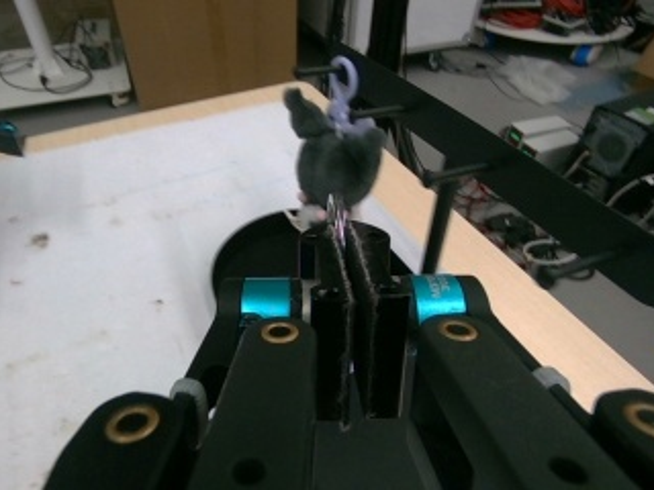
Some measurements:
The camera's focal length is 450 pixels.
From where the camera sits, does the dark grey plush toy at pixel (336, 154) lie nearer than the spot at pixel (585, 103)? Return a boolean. True
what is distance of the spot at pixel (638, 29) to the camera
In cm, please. 253.7 cm
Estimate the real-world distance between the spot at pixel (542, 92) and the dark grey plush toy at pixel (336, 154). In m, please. 2.220 m
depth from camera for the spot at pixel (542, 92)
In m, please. 2.183 m
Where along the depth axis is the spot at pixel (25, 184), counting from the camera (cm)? 48.5 cm
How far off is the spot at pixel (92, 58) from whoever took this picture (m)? 1.956 m
